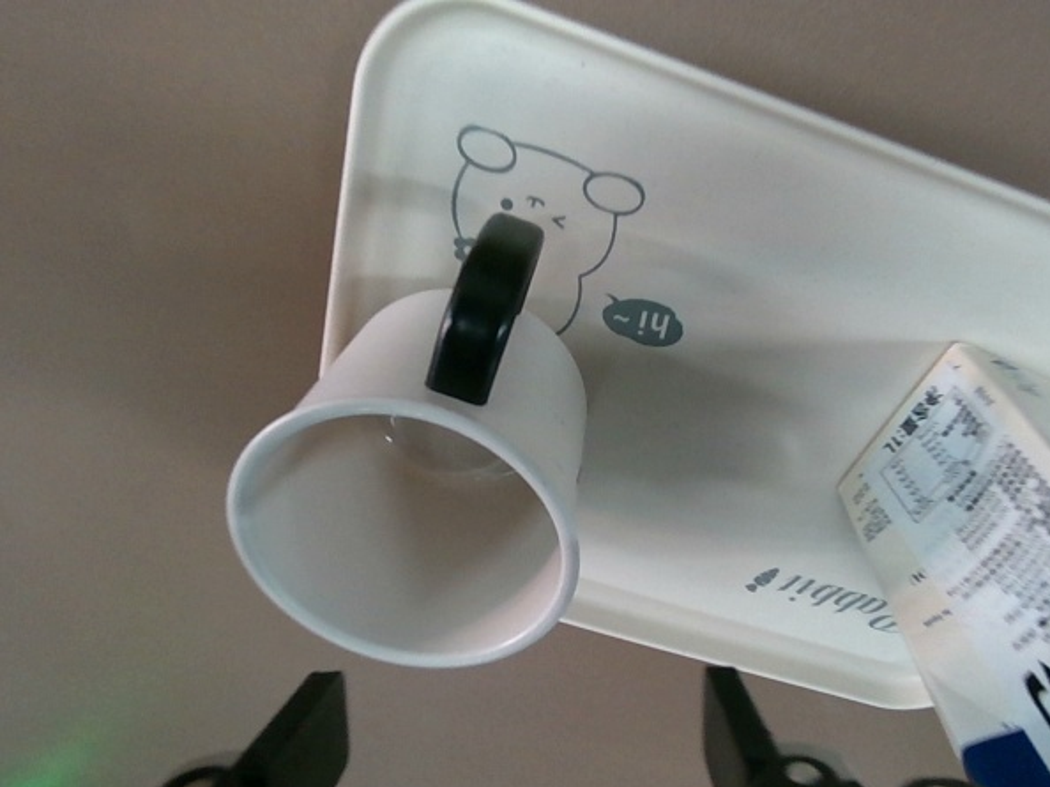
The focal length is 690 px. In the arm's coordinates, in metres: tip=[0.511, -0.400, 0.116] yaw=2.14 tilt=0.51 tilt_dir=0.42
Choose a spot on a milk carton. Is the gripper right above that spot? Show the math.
Milk carton: pixel (1017, 531)
Where the gripper would land: (543, 592)
Offset right in the image ≈ 0.129 m
Offset up in the image ≈ 0.016 m
Image right, in the arm's axes = (cos(yaw), sin(yaw)) = (cos(2.14), sin(2.14)) = (-0.539, 0.842)
Image up, in the arm's axes = (-sin(yaw), cos(yaw)) = (-0.842, -0.539)
Move = offset right × image right + offset up × image up = 0.129 × (-0.539, 0.842) + 0.016 × (-0.842, -0.539) = (-0.083, 0.100) m
New position = tip + move = (0.511, -0.400) + (-0.083, 0.100) = (0.428, -0.300) m
Distance to move = √((-0.083)² + 0.100²) = 0.130 m
Lined up (within 0.02 m)? 0.130 ≥ 0.02, so no
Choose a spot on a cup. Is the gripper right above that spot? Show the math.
Cup: pixel (414, 511)
Where the gripper would land: (543, 592)
Offset right in the image ≈ -0.053 m
Offset up in the image ≈ -0.020 m, ignoring height (the point only appears above the landing spot because of the viewpoint)
Image right, in the arm's axes = (cos(yaw), sin(yaw)) = (cos(2.14), sin(2.14)) = (-0.539, 0.842)
Image up, in the arm's axes = (-sin(yaw), cos(yaw)) = (-0.842, -0.539)
Move = offset right × image right + offset up × image up = -0.053 × (-0.539, 0.842) + (-0.020) × (-0.842, -0.539) = (0.045, -0.034) m
New position = tip + move = (0.511, -0.400) + (0.045, -0.034) = (0.556, -0.434) m
Distance to move = √(0.045² + (-0.034)²) = 0.056 m
Lined up (within 0.02 m)? 0.056 ≥ 0.02, so no
